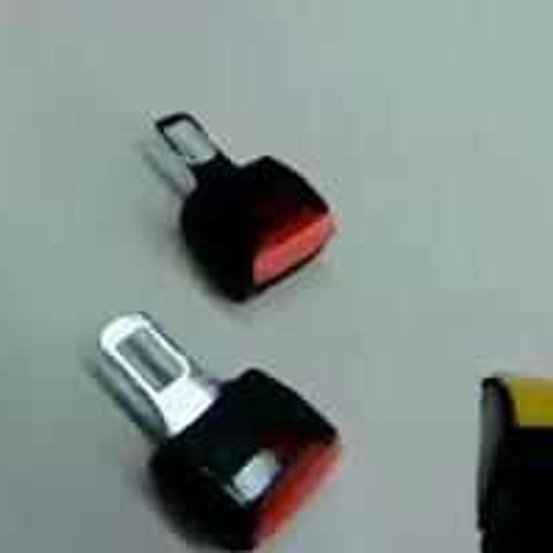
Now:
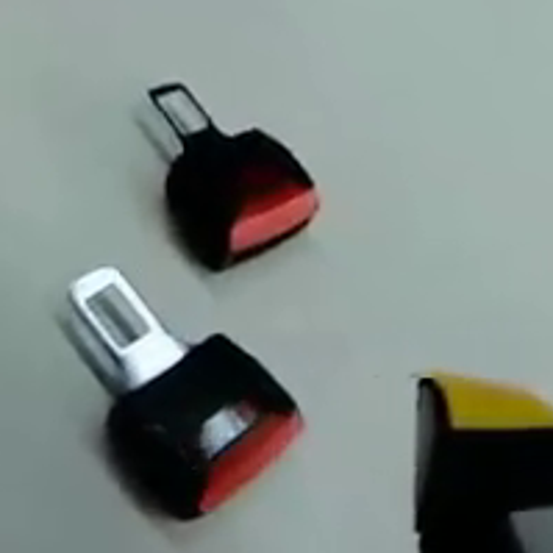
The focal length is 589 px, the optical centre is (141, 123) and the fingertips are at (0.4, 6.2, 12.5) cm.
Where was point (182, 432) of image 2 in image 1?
[228, 470]
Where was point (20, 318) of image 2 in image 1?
[45, 364]
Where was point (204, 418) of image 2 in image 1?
[248, 455]
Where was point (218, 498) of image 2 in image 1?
[268, 530]
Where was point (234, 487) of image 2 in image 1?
[283, 517]
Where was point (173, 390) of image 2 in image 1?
[214, 429]
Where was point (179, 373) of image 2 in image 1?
[217, 412]
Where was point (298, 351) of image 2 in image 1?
[328, 375]
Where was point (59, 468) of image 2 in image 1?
[104, 513]
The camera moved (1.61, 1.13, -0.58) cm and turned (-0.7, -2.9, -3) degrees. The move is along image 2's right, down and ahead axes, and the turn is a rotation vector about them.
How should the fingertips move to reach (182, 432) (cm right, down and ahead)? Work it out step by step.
Same point in image 1: (228, 470)
Lens distortion: too large to triangulate
Depth by eye ~ 15.8 cm
Right of the camera ~ 1.2 cm
Down from the camera ~ 9.2 cm
Offset = (right, down, depth) - fingertips = (1.2, 9.2, 15.8) - (0.4, 6.2, 12.5) = (0.8, 3.0, 3.3) cm
Would closing now pinch that exact spot? no
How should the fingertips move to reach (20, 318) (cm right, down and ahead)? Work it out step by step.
Same point in image 1: (45, 364)
Lens distortion: large, but it has little effect on this depth
With the camera's turn undone = (45, 364) rotated by (0.7, 2.9, 3) degrees = (64, 349)
Shift in x = 64 - 20 = 44 px
Pixels from centre = 64 - 141 = -77 px
Depth = (focal length * move right - pixels from centre * move ahead) / shift = (589 * 1.61 - (-77) * (-0.58)) / 44 = (948.29 - 44.66) / 44 = 903.63 / 44 = 20.5 cm
Right of the camera ~ -4.5 cm
Down from the camera ~ 7.2 cm
Offset = (right, down, depth) - fingertips = (-4.5, 7.2, 20.5) - (0.4, 6.2, 12.5) = (-4.9, 1.0, 8.0) cm
Would closing now pinch that exact spot? no
